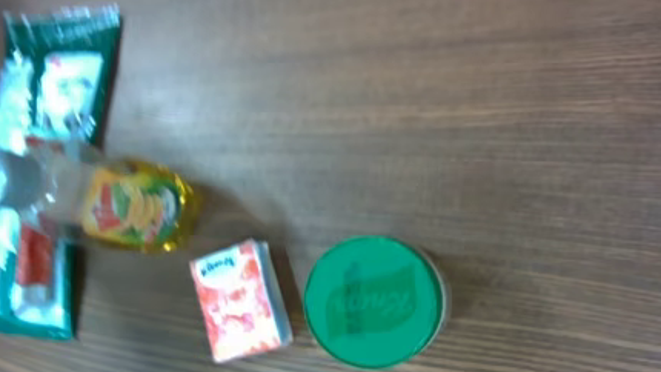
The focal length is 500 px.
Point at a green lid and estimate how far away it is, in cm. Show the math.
Position in the image: (375, 289)
Opposite edges: (313, 272), (434, 333)
Span in pixels = √((434 − 313)² + (333 − 272)²) = 136 px
Actual span ≈ 6.4 cm
Depth = focal length × actual span ÷ span in pixels = 500 × 6.4 ÷ 136 = 23.5 cm
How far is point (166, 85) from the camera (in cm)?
40.9
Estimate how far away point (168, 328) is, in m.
0.39
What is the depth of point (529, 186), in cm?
29.0
